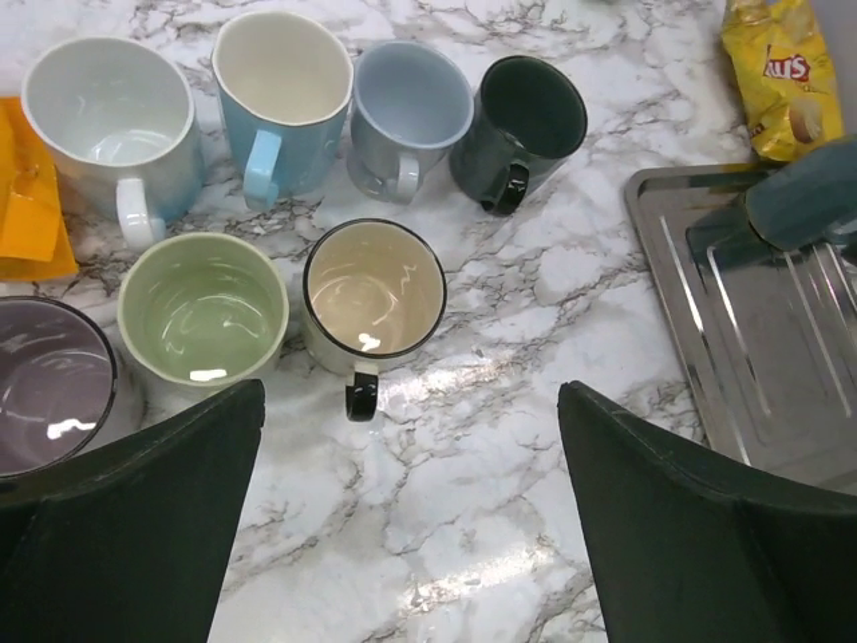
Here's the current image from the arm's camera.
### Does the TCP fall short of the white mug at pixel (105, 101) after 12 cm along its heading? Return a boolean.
true

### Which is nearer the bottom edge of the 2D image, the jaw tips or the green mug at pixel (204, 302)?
the jaw tips

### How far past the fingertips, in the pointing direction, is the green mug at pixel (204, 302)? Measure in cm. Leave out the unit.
16.7

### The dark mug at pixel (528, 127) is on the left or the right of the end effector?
right

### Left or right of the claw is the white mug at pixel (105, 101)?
left

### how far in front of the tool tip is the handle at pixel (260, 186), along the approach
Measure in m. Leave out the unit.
0.177

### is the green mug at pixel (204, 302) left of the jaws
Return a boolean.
true

